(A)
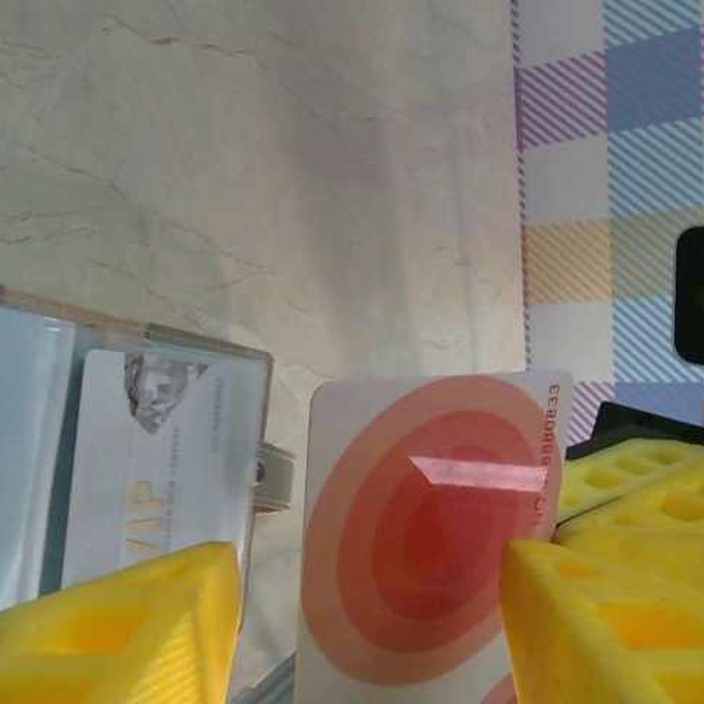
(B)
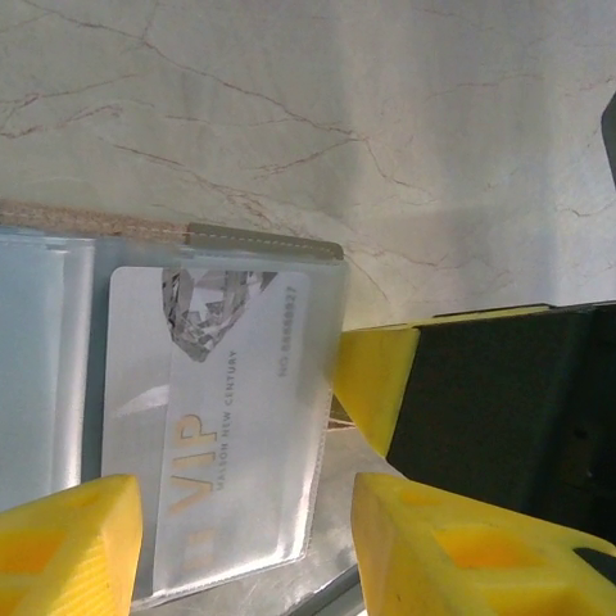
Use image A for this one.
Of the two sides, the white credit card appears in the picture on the left.
